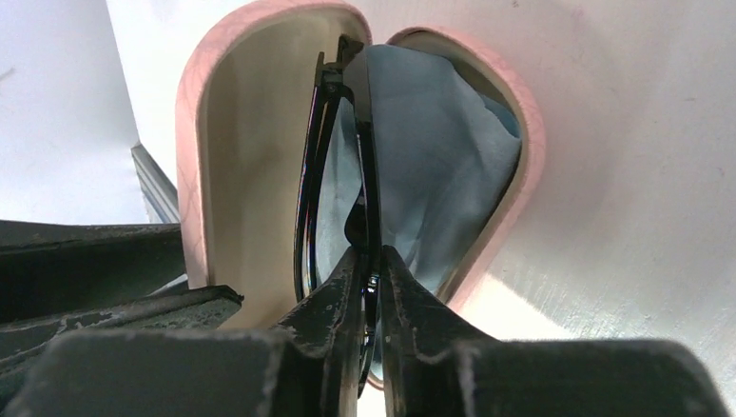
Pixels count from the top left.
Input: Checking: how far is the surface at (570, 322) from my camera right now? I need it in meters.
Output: approximately 0.121 m
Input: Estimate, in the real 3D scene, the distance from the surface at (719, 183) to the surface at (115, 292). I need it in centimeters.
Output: approximately 16.9 cm
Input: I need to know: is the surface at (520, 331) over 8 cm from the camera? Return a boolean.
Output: true
